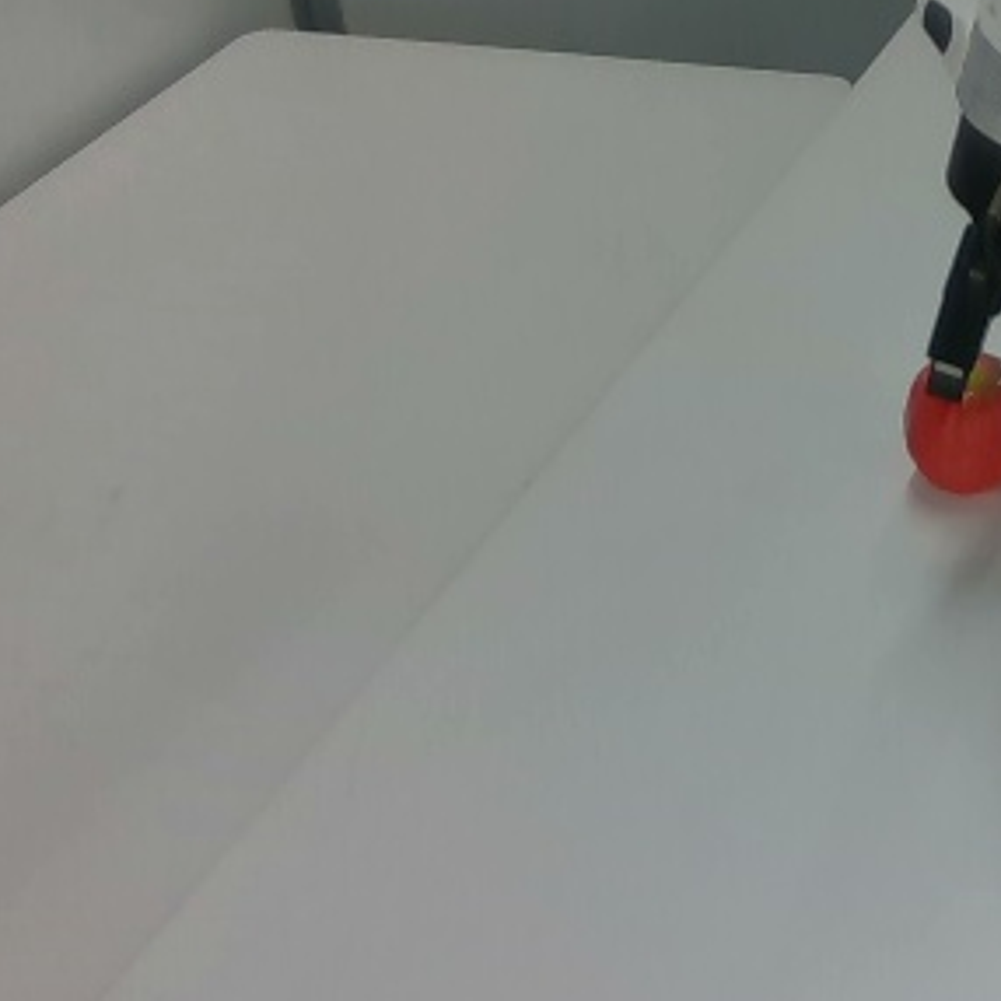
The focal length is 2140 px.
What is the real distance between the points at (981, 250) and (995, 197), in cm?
3.3
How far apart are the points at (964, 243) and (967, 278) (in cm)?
4.8
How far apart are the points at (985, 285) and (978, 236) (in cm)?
3.4
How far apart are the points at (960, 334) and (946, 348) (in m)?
0.02
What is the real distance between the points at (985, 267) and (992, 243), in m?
0.02
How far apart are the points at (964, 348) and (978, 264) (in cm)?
4.9
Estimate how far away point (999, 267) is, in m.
1.15
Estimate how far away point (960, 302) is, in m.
1.14
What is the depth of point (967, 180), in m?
1.13
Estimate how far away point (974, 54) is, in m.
1.08
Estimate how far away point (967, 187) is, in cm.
112.9
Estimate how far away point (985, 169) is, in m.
1.11
